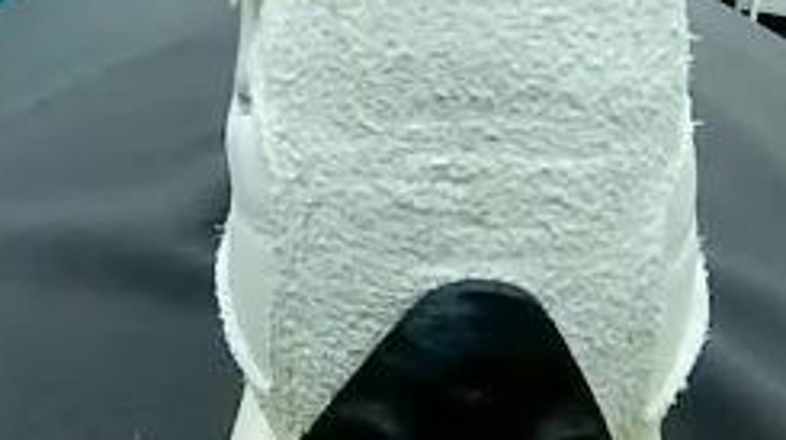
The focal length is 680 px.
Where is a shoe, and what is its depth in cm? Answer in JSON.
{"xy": [457, 123], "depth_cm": 7.5}
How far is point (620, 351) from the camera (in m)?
0.084
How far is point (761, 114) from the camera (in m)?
0.324
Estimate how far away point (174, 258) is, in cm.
19.6
